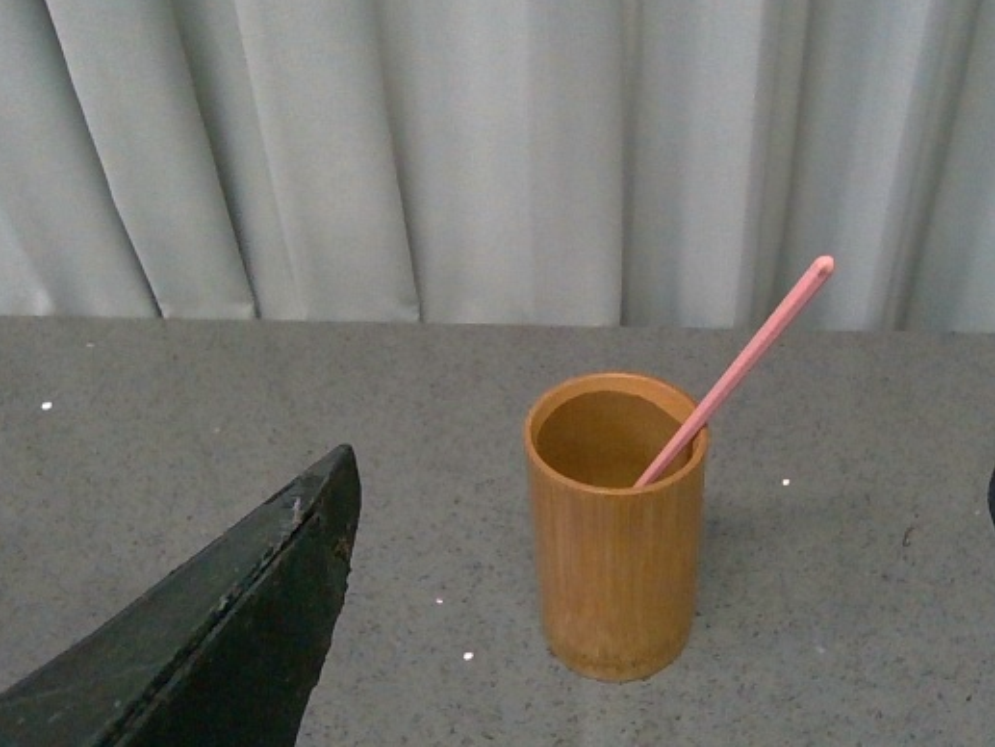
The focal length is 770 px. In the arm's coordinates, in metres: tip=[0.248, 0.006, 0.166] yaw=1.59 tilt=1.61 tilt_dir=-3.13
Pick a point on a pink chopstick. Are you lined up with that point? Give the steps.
Pink chopstick: at (813, 280)
Where the gripper would land if lowered vertically: below the image
Offset right in the image ≈ 0.075 m
Offset up in the image ≈ 0.189 m
Image right, in the arm's axes = (cos(yaw), sin(yaw)) = (cos(1.59), sin(1.59)) = (-0.019, 1.000)
Image up, in the arm's axes = (-sin(yaw), cos(yaw)) = (-1.000, -0.019)
Move = offset right * image right + offset up * image up = 0.075 * (-0.019, 1.000) + 0.189 * (-1.000, -0.019) = (-0.190, 0.071) m
New position = tip + move = (0.248, 0.006) + (-0.190, 0.071) = (0.058, 0.077) m
Length of the move = sqrt((-0.190)^2 + 0.071^2) = 0.203 m
Lined up (within 0.02 m)? 0.203 >= 0.02, so no
